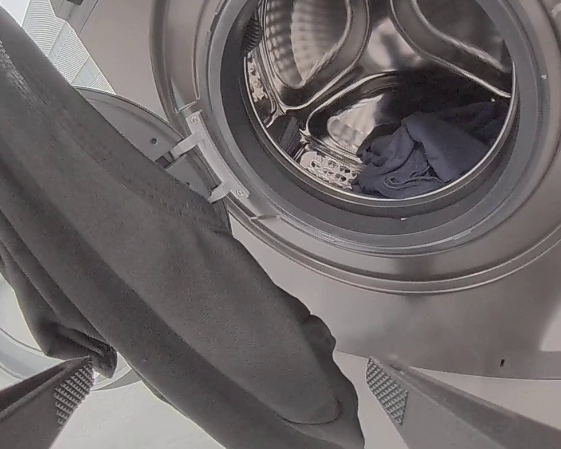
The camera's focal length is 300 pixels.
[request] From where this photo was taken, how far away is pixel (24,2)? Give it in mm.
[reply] Roughly 1154 mm from the viewpoint.
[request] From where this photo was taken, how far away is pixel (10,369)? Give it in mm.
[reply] Roughly 305 mm from the viewpoint.
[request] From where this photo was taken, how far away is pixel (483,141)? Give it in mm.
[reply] Roughly 361 mm from the viewpoint.
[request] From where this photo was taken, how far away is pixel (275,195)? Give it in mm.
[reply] Roughly 377 mm from the viewpoint.
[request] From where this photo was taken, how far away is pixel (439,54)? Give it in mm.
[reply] Roughly 407 mm from the viewpoint.
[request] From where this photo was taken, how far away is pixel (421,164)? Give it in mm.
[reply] Roughly 387 mm from the viewpoint.
